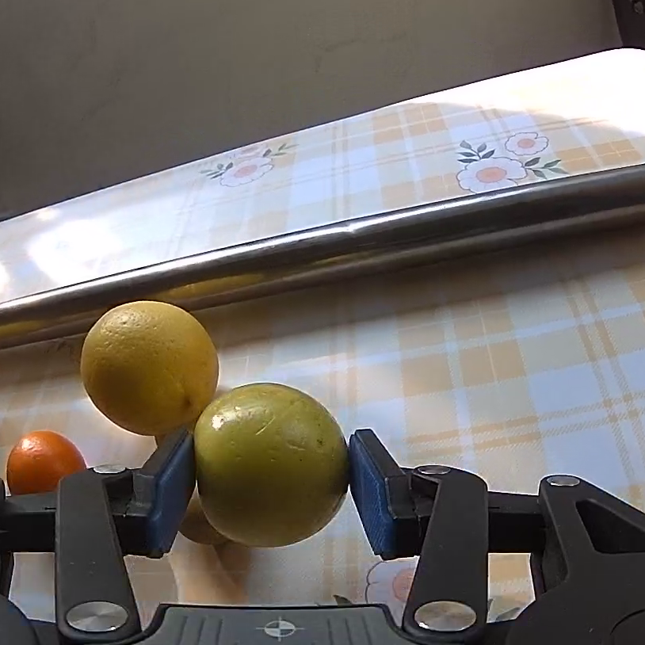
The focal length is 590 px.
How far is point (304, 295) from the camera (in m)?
0.288
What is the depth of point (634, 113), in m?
0.313
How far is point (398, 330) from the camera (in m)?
0.251
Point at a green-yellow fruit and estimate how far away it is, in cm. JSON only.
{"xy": [270, 453], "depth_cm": 12.1}
